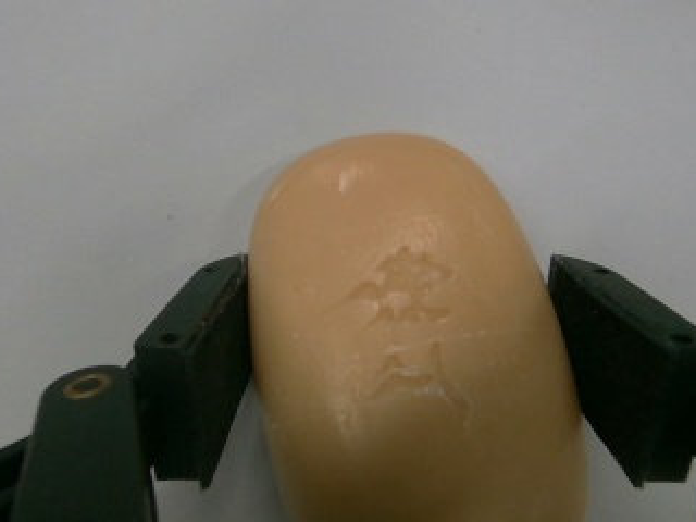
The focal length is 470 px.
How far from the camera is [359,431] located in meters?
0.066

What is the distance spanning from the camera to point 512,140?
0.119 metres

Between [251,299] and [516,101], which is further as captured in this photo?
[516,101]

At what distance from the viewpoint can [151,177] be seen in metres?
0.117

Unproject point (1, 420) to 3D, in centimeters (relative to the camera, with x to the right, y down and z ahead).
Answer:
(-7.4, 3.4, 10.0)

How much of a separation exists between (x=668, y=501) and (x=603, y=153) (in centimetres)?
7.8

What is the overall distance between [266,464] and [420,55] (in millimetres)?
109

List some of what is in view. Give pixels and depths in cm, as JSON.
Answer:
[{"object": "soap", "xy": [412, 336], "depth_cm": 6.9}]

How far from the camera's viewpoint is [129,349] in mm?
104

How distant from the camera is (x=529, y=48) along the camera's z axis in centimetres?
12.8

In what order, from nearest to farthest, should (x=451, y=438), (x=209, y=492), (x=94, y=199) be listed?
(x=451, y=438) → (x=209, y=492) → (x=94, y=199)

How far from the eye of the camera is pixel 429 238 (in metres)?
0.075

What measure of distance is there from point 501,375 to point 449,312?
0.012 meters

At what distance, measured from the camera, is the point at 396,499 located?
6.4cm

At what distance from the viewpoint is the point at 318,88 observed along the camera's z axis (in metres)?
0.125

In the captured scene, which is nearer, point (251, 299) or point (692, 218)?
point (251, 299)

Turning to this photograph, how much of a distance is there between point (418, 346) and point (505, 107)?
0.081 m

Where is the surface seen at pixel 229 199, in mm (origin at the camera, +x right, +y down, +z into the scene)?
(-29, -15, 115)
